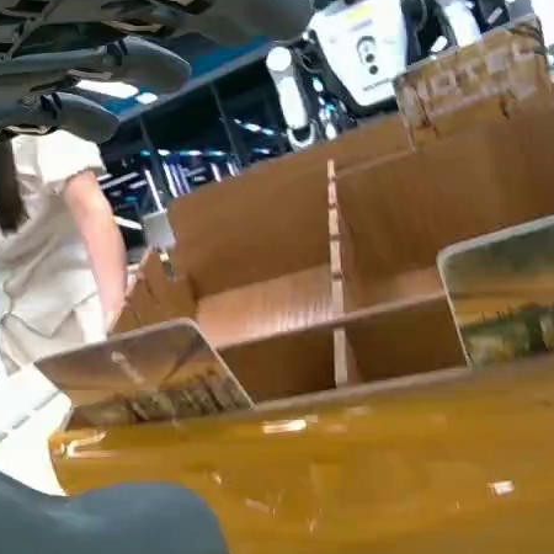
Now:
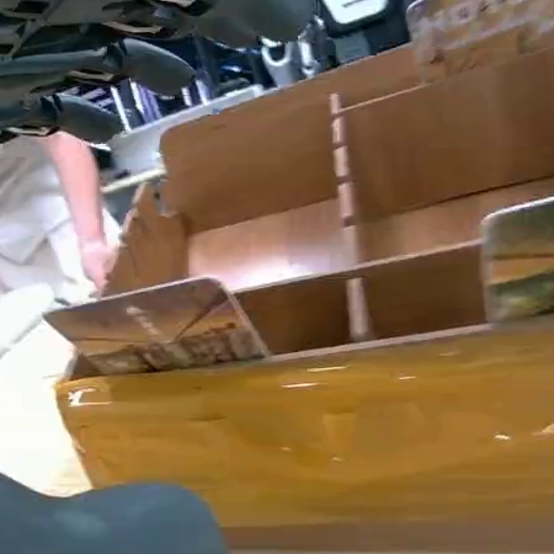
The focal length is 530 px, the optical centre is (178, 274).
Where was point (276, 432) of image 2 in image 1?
[262, 485]
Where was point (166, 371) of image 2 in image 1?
[154, 421]
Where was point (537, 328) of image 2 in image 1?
[514, 370]
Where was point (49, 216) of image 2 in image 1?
[77, 290]
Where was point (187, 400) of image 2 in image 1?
[174, 451]
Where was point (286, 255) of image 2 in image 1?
[289, 317]
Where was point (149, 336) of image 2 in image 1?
[135, 384]
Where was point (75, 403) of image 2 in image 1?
[68, 455]
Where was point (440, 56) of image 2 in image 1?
[427, 121]
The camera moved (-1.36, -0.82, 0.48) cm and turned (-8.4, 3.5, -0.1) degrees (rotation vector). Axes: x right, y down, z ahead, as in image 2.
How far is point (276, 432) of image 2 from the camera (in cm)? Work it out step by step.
Same point in image 1: (262, 485)
Lens distortion: small
Corrected for the turn = (262, 485) rotated by (8.4, -3.5, 0.1) degrees = (226, 398)
Disparity in x = 226 - 276 = -50 px
Pixels from centre = 226 - 178 = 48 px
Depth = (focal length × move right - pixels from centre × move ahead) / disparity = (530 × (-1.36) - 48 × 0.48) / (-50) = (-720.8 - 23.04) / (-50) = -743.84 / (-50) = 14.9 cm
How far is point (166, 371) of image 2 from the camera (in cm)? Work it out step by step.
Same point in image 1: (154, 421)
Lens distortion: small
Corrected for the turn = (154, 421) rotated by (8.4, -3.5, 0.1) degrees = (122, 340)
Disparity in x = 122 - 166 = -44 px
Pixels from centre = 122 - 178 = -56 px
Depth = (focal length × move right - pixels from centre × move ahead) / disparity = (530 × (-1.36) - (-56) × 0.48) / (-44) = (-720.8 - (-26.88)) / (-44) = -693.92 / (-44) = 15.8 cm
